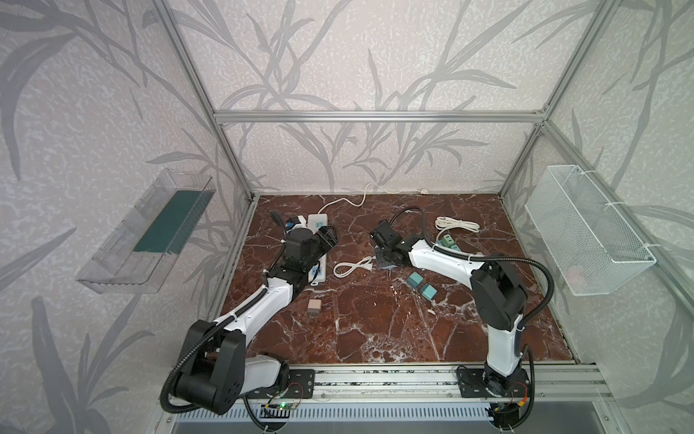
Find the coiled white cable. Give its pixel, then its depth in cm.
(441, 223), 111.2 cm
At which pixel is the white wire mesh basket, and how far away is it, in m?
(594, 258), 0.773 m
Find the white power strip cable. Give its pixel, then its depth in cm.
(423, 191), 125.8 cm
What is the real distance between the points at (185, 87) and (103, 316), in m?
0.689
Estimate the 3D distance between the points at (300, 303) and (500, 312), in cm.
64.5
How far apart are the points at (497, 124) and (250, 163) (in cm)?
102.6
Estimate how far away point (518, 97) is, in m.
0.945
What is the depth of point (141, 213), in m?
0.682
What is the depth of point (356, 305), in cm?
91.2
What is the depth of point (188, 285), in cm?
86.7
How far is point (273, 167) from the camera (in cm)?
117.6
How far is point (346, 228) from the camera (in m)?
1.126
